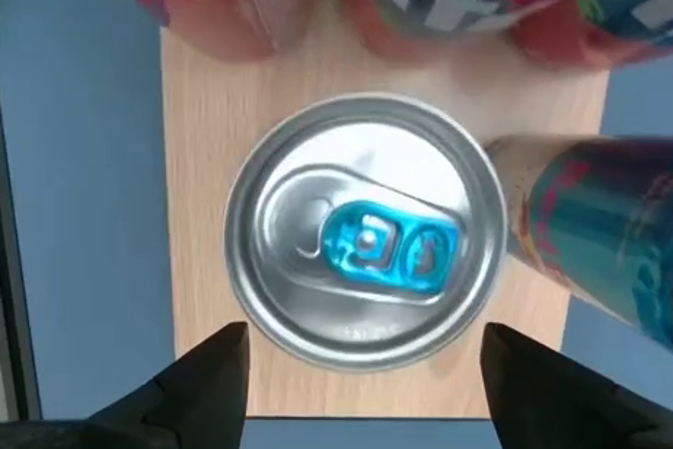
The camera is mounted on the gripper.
- Distance from the jaw tips to the red can located at (x=586, y=34) along the approach axis? Answer in centimeters. Leave out the unit.
= 7.5
- How far do I need to slide sideways to line up with the red can located at (x=586, y=34)? Answer in centimeters. Leave out the unit. Count right as positive.
= 7.4
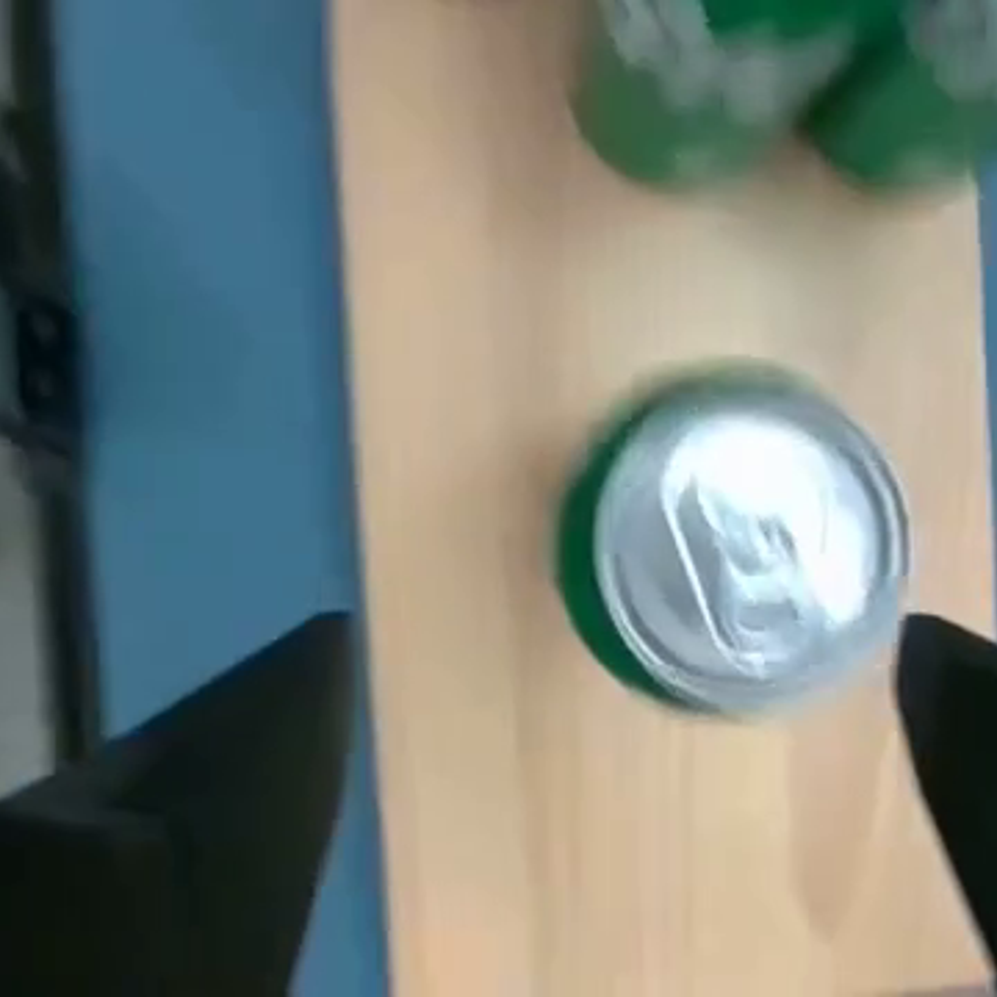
- Distance from the jaw tips to the green can located at (x=729, y=541) along the approach axis? Answer in centimeters. Leave out the unit.
= 3.4
- How far do I need to slide sideways to line up with the green can located at (x=729, y=541)? Answer in centimeters. Leave out the unit. Use signs: + is right.
= 1.6
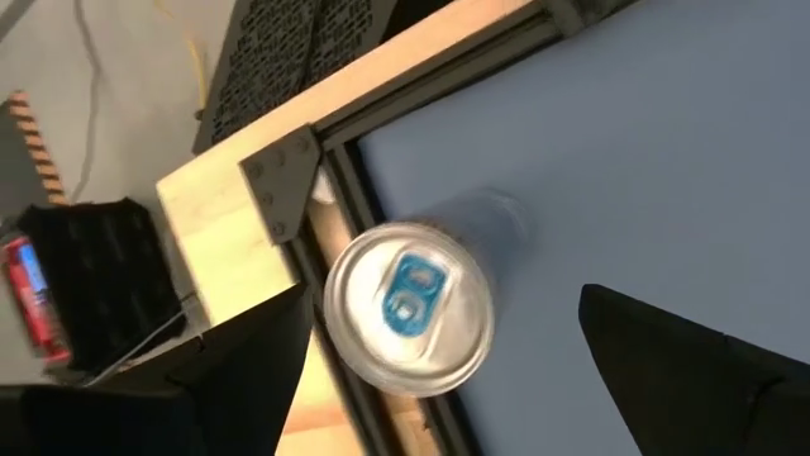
- Distance from the jaw tips to the canned beverage located at (x=418, y=272) along the approach axis? Answer in centimeters. Leave out the unit.
= 1.9
- How far do I need to slide sideways to line up with the black frame rail located at (x=280, y=169)? Answer in centimeters. Leave out the unit. Use signs: + is right.
= -9.5
